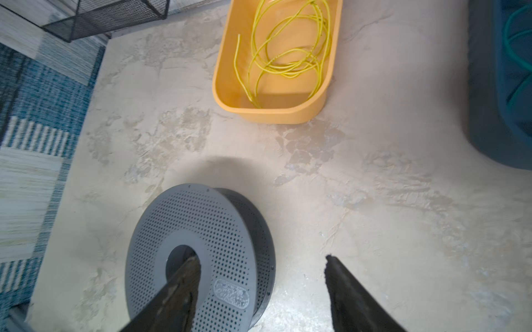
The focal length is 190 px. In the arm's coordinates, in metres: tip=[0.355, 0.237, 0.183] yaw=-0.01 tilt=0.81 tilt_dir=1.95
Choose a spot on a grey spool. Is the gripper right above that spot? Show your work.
Grey spool: at (200, 220)
Going straight down, the gripper lands at: (308, 238)
Offset right in the picture ~ -0.121 m
Offset up in the picture ~ 0.022 m
Picture right, in the arm's axes = (cos(yaw), sin(yaw)) = (cos(-0.01), sin(-0.01)) = (1.000, -0.010)
Picture up, in the arm's axes = (-sin(yaw), cos(yaw)) = (0.010, 1.000)
Move = offset right * picture right + offset up * picture up = -0.121 * (1.000, -0.010) + 0.022 * (0.010, 1.000) = (-0.121, 0.023) m
Target = tip + move = (0.355, 0.237) + (-0.121, 0.023) = (0.234, 0.260) m
Distance to move = sqrt((-0.121)**2 + 0.023**2) = 0.123 m
Lined up (within 0.02 m)? 0.123 >= 0.02, so no
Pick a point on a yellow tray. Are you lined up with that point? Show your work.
Yellow tray: at (283, 93)
Going straight down, the gripper lands at: (308, 238)
Offset right in the picture ~ -0.023 m
Offset up in the picture ~ 0.202 m
Picture right, in the arm's axes = (cos(yaw), sin(yaw)) = (cos(-0.01), sin(-0.01)) = (1.000, -0.010)
Picture up, in the arm's axes = (-sin(yaw), cos(yaw)) = (0.010, 1.000)
Move = offset right * picture right + offset up * picture up = -0.023 * (1.000, -0.010) + 0.202 * (0.010, 1.000) = (-0.021, 0.202) m
Target = tip + move = (0.355, 0.237) + (-0.021, 0.202) = (0.334, 0.439) m
Distance to move = sqrt((-0.021)**2 + 0.202**2) = 0.203 m
Lined up (within 0.02 m)? 0.203 >= 0.02, so no
